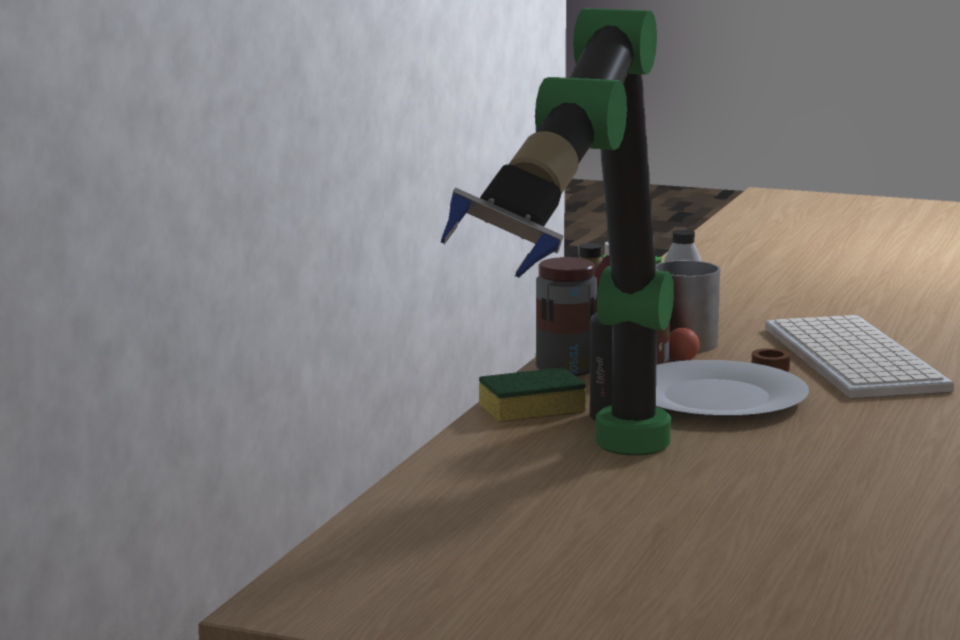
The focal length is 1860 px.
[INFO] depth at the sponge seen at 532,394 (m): 2.10
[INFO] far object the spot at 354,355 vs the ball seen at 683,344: spot at 354,355
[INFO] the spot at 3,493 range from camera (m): 1.92
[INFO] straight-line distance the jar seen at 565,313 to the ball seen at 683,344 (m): 0.17
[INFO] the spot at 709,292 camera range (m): 2.34
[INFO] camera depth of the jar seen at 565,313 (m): 2.23
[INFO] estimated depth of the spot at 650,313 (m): 1.95
